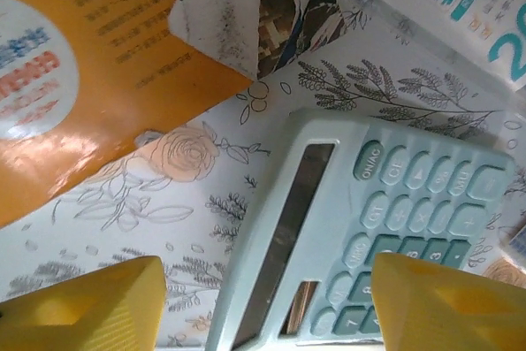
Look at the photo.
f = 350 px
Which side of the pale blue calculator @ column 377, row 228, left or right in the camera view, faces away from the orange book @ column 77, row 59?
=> Right
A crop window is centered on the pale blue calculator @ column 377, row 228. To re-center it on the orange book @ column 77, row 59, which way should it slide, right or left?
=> Left
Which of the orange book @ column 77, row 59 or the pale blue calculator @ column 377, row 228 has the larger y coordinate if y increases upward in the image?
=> The orange book
